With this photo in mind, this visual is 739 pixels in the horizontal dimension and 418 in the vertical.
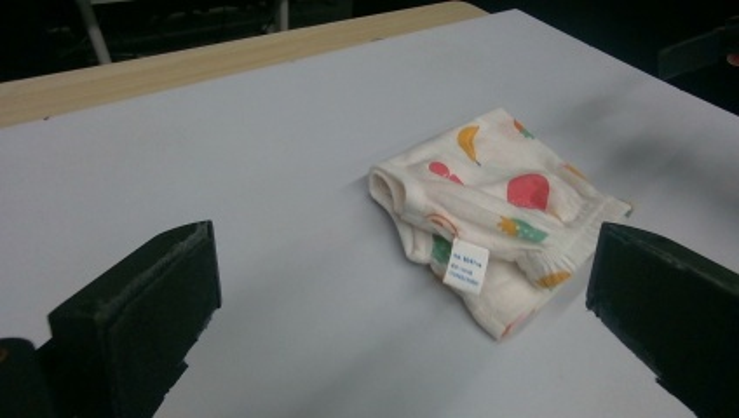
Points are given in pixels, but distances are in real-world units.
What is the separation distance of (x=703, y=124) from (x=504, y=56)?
0.23 m

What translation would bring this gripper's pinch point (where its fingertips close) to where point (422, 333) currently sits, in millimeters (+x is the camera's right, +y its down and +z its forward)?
(18, 58, 84)

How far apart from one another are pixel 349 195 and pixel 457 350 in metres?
0.12

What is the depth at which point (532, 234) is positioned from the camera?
0.693 ft

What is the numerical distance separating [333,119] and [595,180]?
223mm

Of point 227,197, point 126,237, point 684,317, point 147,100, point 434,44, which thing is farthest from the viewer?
point 434,44

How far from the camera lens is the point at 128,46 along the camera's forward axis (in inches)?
64.15

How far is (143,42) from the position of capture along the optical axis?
1665mm

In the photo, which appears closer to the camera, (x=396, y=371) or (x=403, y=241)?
(x=396, y=371)

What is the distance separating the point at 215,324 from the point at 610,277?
172mm

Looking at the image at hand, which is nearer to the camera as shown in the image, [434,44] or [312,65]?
[312,65]

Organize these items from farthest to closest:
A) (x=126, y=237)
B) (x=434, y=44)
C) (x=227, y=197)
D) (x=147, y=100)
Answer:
(x=434, y=44), (x=147, y=100), (x=227, y=197), (x=126, y=237)

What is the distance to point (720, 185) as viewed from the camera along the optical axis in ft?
1.10

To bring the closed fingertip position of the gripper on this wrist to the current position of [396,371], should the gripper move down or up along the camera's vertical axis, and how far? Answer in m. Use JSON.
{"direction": "down", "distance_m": 0.071}

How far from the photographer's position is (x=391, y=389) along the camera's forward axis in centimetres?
17.7

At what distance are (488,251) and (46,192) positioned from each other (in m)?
0.26

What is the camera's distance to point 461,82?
38.9 centimetres

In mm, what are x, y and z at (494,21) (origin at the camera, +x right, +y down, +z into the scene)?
(172, -260, 520)

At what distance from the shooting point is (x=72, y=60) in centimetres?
142.1

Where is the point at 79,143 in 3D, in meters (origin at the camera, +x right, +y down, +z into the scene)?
(-0.196, -0.044, 0.253)

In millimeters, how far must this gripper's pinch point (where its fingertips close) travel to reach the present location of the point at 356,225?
127

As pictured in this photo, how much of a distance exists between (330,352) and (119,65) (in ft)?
1.15

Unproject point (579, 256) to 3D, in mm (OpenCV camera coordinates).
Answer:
(118, 27, 212)

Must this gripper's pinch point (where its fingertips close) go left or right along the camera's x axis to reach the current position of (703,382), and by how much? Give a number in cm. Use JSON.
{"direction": "right", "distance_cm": 4.6}

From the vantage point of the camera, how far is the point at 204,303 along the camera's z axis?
0.255 ft

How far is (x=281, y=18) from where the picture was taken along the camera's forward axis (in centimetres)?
146.7

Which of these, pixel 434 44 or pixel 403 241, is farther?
pixel 434 44
